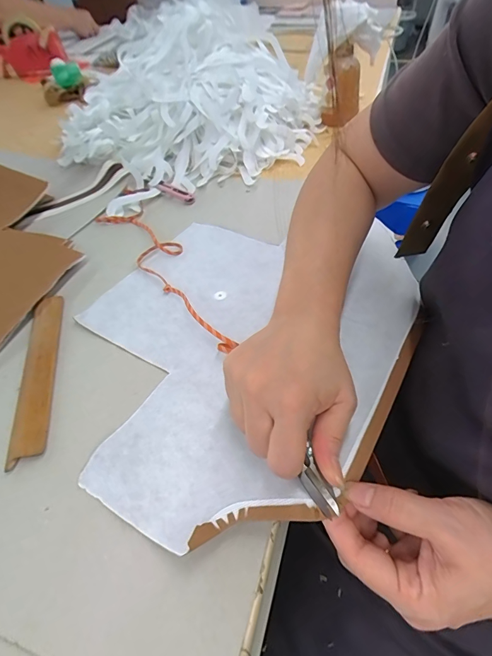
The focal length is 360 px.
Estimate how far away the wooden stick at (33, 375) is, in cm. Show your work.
Opposite edges: (56, 295), (25, 458)
Actual size ≈ 15.1 cm
Size in the image = sqrt((56 - 25)^2 + (458 - 295)^2) = 166 px
Depth = focal length * actual size / size in the image = 360 * 15.1 / 166 = 32.7 cm
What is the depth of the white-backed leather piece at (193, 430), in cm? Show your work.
Opposite edges: (76, 321), (415, 321)
Actual size ≈ 31.4 cm
Size in the image = 415 - 76 = 339 px
Depth = focal length * actual size / size in the image = 360 * 31.4 / 339 = 33.3 cm
